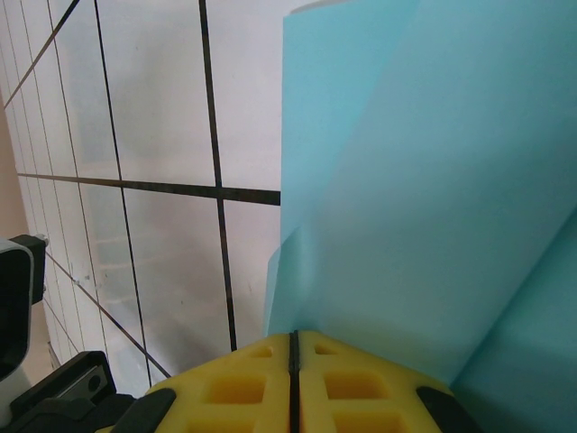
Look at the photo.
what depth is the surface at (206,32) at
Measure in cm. About 10.6 cm
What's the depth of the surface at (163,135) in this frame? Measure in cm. About 14.1 cm
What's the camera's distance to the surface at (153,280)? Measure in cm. About 17.8 cm
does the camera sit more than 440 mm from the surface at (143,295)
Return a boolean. False
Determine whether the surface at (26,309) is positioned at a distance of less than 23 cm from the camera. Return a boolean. True
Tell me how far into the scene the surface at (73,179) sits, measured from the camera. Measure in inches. About 10.7 in
